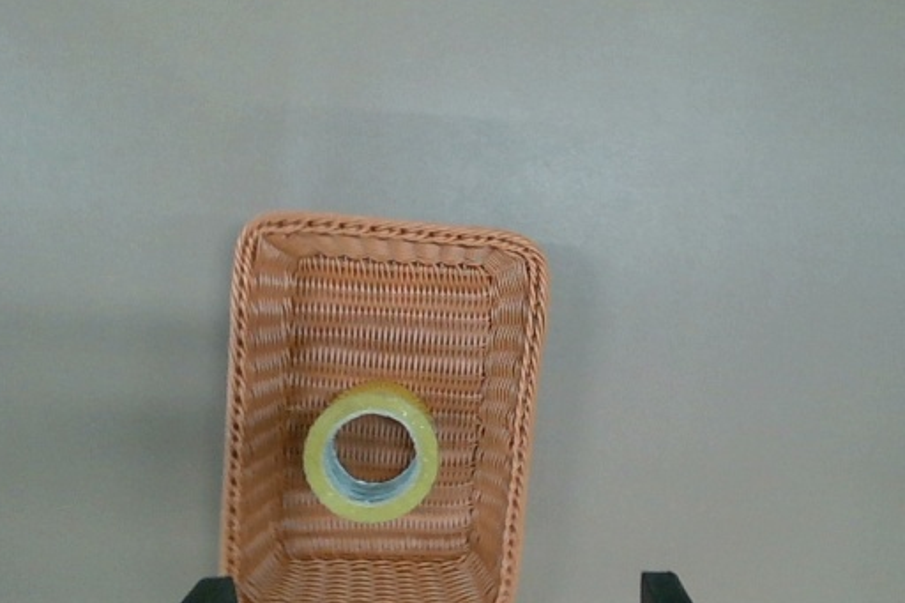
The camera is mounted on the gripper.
Question: the tape how wide
Answer: about 110 millimetres

Question: Along the viewing direction, how far away is the tape?
Answer: about 575 millimetres

Question: How much distance separates the camera from the basket?
Answer: about 587 millimetres

